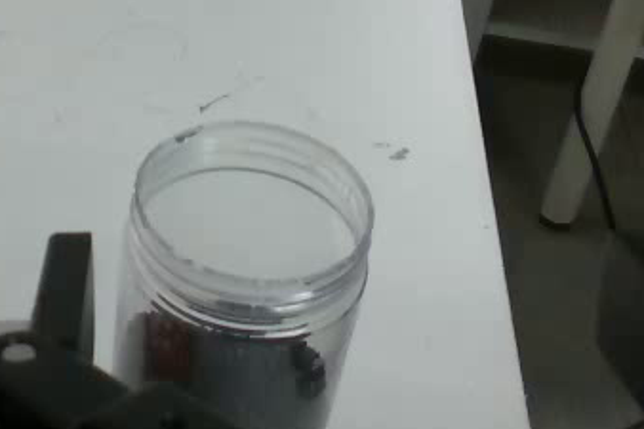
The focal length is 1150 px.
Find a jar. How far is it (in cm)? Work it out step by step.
Position in the image: (244, 260)
Edges: (123, 245), (355, 308)
Apparent span = sqrt((355 - 123)**2 + (308 - 245)**2) = 240 px
Real span ~ 6.0 cm
Depth = focal length * real span / apparent span = 1150 * 6.0 / 240 = 28.8 cm
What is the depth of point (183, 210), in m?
0.301
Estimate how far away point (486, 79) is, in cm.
156.6
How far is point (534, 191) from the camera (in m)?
1.389
